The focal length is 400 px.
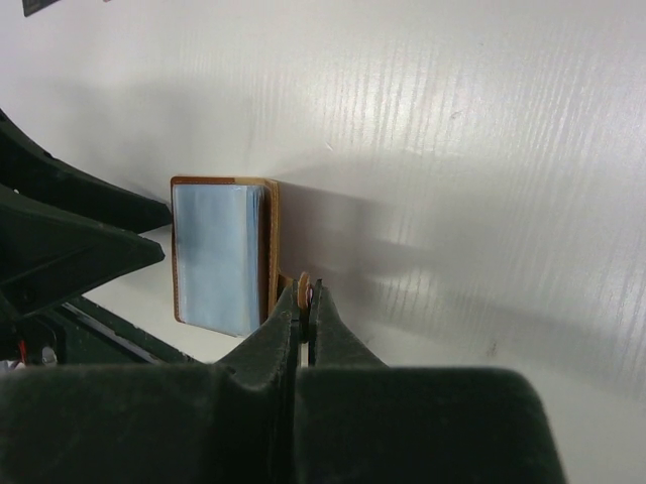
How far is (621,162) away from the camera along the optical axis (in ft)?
0.47

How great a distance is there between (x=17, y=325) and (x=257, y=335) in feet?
1.50

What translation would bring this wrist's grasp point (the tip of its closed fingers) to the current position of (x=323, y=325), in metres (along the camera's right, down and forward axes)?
(0.005, 0.001, -0.046)

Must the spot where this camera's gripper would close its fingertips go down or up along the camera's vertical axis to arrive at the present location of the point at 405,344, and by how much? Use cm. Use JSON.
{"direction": "down", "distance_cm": 3.1}

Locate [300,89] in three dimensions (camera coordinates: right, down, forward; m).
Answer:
(-0.014, -0.083, 0.211)

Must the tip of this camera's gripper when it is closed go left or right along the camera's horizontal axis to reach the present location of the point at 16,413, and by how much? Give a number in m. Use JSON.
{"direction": "left", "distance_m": 0.019}

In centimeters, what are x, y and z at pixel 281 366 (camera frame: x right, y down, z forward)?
(-0.9, 2.4, 7.7)

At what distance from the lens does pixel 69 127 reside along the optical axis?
338 mm

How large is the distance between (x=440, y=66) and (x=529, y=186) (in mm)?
64

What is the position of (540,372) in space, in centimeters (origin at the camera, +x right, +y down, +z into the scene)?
(9.2, 5.5, 16.8)

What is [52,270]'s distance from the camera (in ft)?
0.72

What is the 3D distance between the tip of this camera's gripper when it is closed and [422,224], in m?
0.07

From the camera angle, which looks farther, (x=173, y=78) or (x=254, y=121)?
(x=173, y=78)

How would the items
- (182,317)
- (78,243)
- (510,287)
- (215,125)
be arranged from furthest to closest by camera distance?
1. (182,317)
2. (215,125)
3. (78,243)
4. (510,287)

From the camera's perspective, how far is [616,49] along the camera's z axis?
0.14 m

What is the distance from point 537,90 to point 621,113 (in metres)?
0.03

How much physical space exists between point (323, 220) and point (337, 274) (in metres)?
0.03

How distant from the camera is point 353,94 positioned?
196 millimetres

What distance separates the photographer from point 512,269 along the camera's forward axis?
0.553 feet

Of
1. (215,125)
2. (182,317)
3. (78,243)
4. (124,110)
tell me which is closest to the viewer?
(78,243)

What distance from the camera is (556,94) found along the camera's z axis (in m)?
0.15

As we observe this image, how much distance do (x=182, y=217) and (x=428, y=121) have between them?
16.5 centimetres

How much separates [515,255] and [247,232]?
0.460 ft

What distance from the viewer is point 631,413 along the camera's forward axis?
15.3cm

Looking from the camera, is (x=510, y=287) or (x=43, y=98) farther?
(x=43, y=98)

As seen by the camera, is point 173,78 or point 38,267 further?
point 173,78

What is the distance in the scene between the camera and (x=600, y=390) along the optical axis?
157 mm
